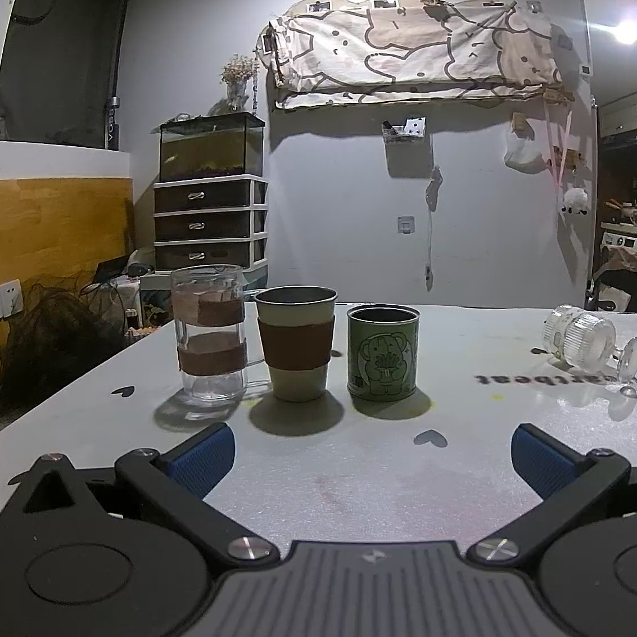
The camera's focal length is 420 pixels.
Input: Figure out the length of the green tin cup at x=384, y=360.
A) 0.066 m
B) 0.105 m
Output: B)
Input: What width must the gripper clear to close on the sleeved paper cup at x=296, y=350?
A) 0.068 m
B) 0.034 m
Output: A)
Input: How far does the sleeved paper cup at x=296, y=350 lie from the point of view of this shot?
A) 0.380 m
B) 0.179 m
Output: A)
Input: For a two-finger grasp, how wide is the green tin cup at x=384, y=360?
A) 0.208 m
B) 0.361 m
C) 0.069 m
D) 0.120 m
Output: C)
